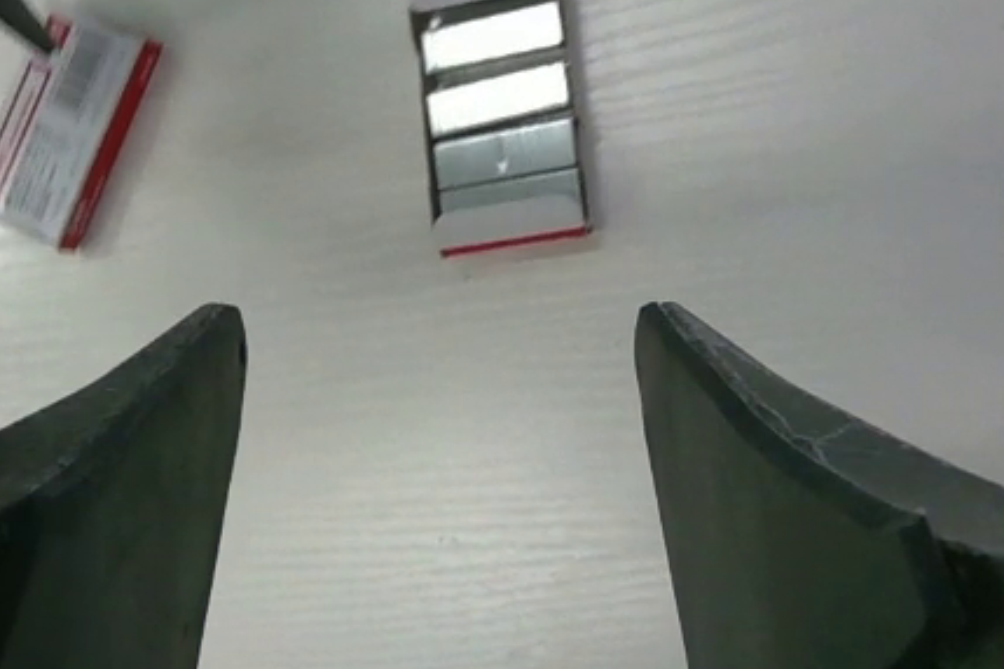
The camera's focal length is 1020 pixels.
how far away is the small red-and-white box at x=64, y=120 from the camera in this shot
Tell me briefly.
The distance between the lens and the small red-and-white box at x=64, y=120 is 29.9 centimetres.
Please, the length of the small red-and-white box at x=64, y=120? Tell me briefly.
The length of the small red-and-white box at x=64, y=120 is about 6.6 centimetres.
